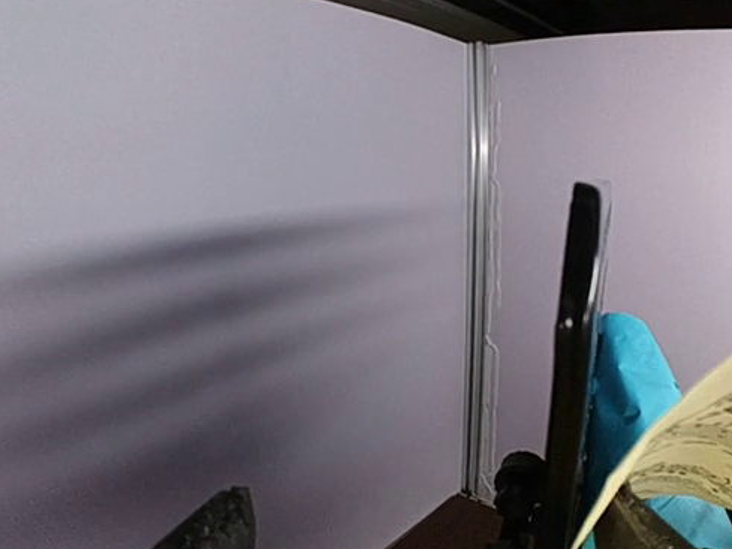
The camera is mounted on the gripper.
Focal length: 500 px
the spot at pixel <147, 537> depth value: 0.54 m
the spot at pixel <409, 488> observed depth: 0.90 m
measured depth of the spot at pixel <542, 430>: 0.93 m
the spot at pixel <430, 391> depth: 0.91 m
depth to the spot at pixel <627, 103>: 0.71 m
